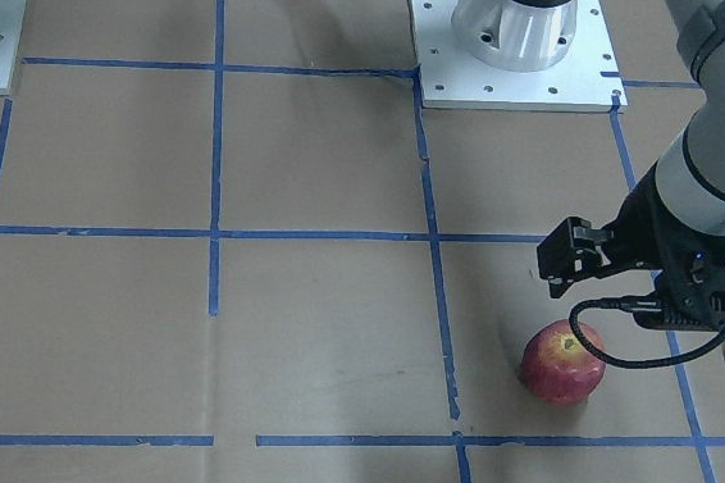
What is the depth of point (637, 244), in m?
0.63
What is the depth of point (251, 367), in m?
0.90
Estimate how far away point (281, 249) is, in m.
0.97
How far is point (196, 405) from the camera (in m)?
0.87
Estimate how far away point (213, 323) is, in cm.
91.4
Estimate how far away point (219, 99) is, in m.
1.07
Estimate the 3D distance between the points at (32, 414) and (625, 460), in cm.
57.5
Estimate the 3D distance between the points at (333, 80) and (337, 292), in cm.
30.3
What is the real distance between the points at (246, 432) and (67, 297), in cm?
24.1
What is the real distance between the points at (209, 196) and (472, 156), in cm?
31.1
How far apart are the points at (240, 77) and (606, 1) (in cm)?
50.0
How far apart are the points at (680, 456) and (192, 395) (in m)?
0.48
